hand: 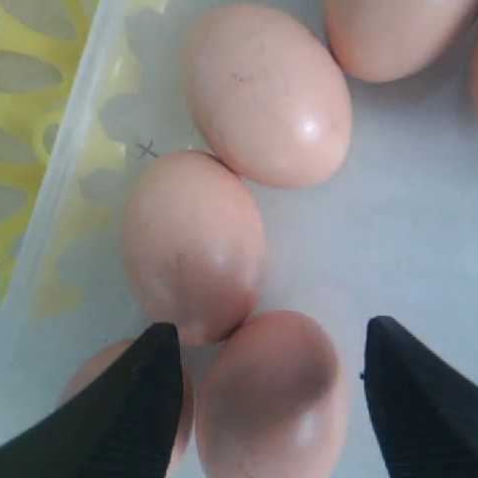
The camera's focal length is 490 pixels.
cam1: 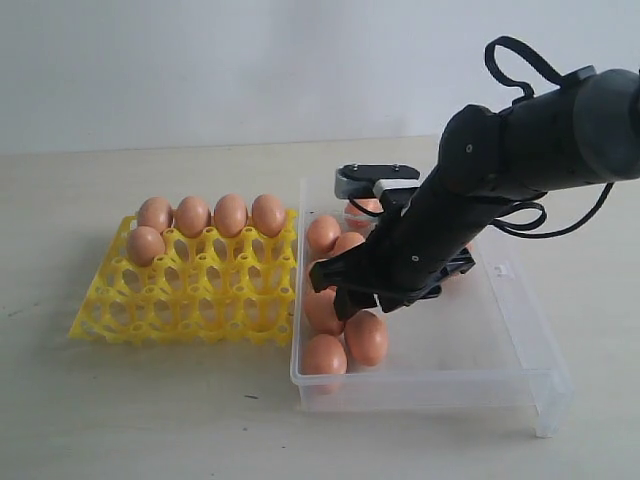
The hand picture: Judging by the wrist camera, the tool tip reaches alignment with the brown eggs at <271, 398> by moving down.
